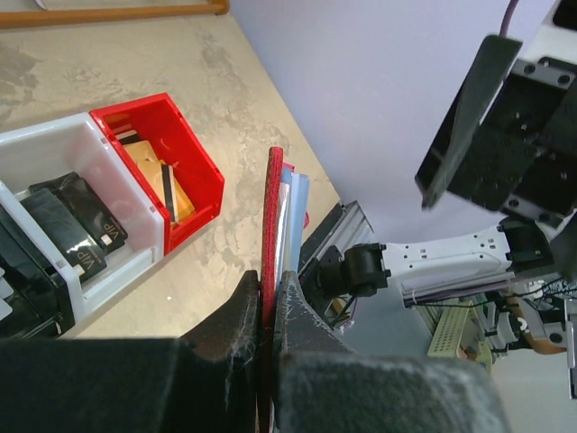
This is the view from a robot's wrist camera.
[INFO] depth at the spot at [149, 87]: 547 millimeters
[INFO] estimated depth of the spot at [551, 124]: 213 millimeters
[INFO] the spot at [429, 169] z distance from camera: 239 millimeters
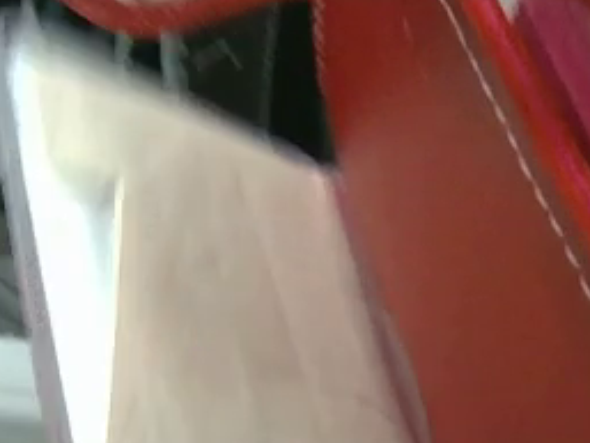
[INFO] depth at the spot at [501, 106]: 79 millimeters
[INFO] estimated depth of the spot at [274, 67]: 170 millimeters
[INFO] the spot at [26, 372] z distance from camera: 453 millimeters
